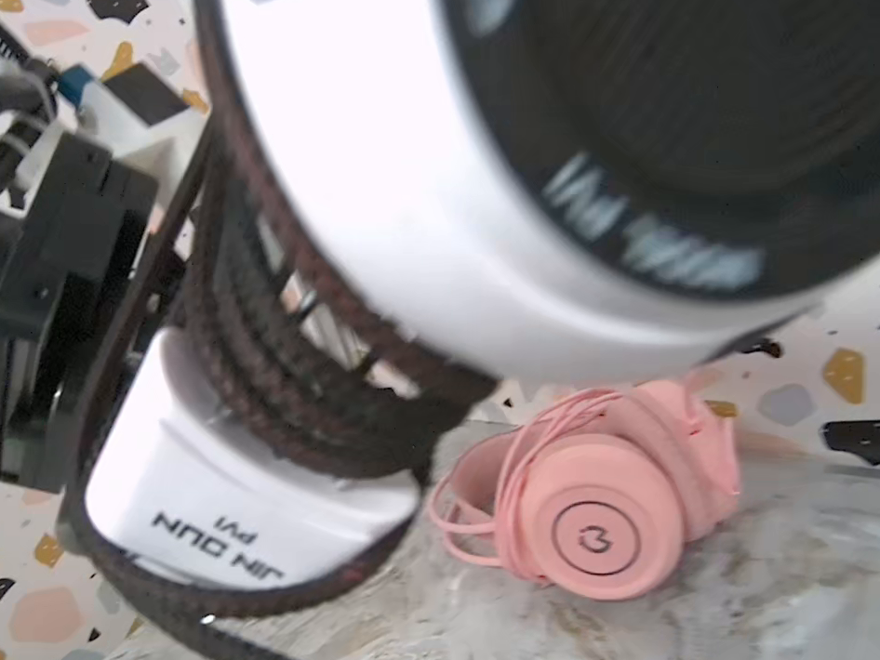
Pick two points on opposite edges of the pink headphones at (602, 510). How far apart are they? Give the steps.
True span ≈ 13.0 cm
Endpoints: (548, 409), (645, 591)
Apparent span = sqrt((645 - 548)^2 + (591 - 409)^2) = 206 px
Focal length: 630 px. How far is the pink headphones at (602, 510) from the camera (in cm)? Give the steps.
Depth = focal length * true span / apparent span = 630 * 13.0 / 206 = 39.8 cm
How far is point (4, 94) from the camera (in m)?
0.199
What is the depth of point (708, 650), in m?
0.359
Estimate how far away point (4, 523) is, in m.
0.566
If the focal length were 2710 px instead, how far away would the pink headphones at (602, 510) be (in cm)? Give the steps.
Depth = focal length * true span / apparent span = 2710 * 13.0 / 206 = 171.0 cm
